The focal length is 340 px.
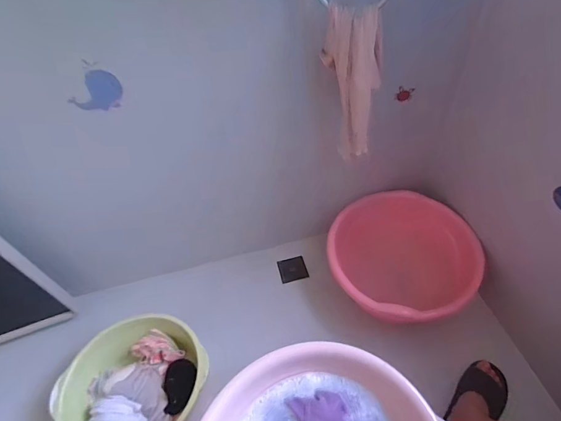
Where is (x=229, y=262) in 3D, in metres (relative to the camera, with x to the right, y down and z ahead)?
(-0.198, 0.209, 1.404)

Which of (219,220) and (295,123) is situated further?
(219,220)

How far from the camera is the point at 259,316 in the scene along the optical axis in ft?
4.536

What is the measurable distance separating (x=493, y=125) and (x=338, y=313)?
80.9cm

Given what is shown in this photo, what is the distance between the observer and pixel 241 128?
1284mm

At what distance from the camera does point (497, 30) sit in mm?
872

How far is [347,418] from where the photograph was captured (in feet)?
1.944

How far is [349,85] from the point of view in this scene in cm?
78.2

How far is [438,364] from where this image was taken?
43.13 inches

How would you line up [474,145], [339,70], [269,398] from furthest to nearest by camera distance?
[474,145]
[339,70]
[269,398]

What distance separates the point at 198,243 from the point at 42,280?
49.2cm

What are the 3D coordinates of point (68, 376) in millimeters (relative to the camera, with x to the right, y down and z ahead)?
(-549, 437, 943)

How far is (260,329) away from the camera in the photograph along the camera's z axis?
137.1 centimetres

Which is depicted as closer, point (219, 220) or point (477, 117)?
point (477, 117)

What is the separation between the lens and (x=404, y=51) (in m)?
1.091

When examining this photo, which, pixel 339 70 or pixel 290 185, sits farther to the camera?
pixel 290 185

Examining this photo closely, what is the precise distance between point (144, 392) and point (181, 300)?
0.468 meters

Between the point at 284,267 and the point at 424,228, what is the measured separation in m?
0.509

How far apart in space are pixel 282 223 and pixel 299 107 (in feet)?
1.437

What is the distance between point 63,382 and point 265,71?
107.5 cm

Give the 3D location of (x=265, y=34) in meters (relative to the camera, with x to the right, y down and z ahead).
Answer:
(-0.043, -0.554, 1.118)

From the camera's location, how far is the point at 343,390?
2.025 feet

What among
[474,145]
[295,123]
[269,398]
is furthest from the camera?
[295,123]
